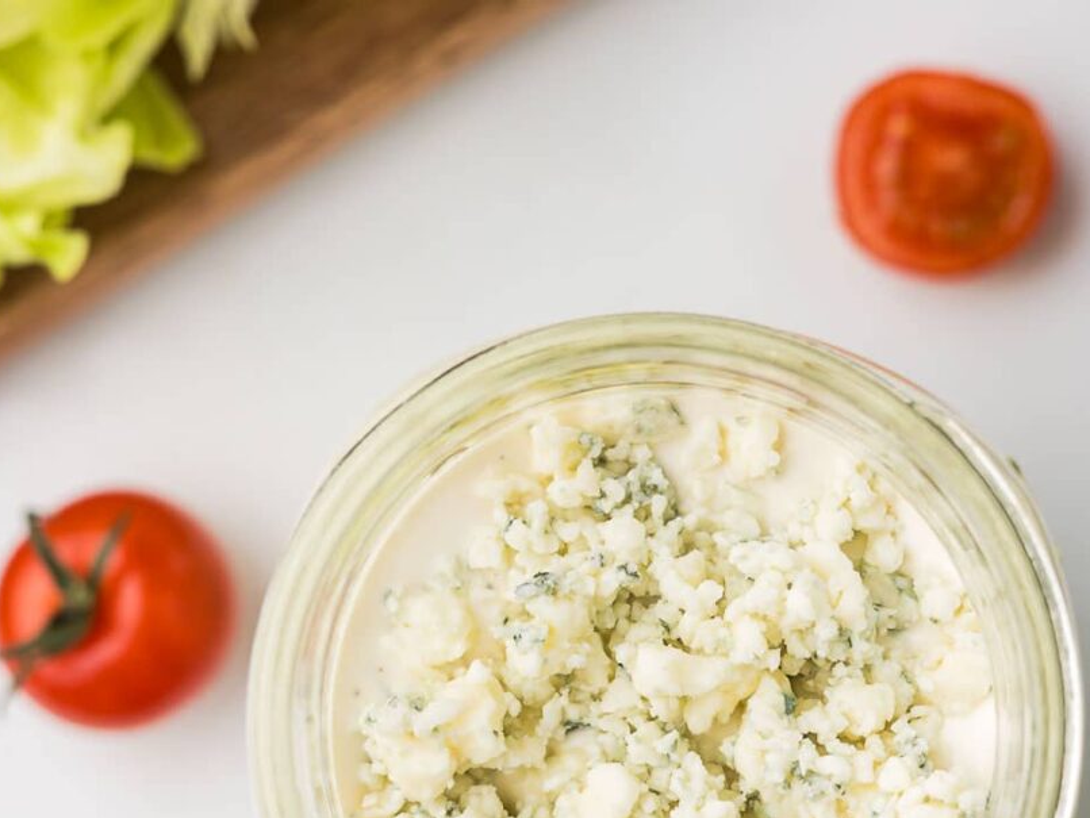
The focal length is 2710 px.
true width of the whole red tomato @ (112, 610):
2.9 centimetres
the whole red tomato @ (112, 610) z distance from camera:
32.7 centimetres
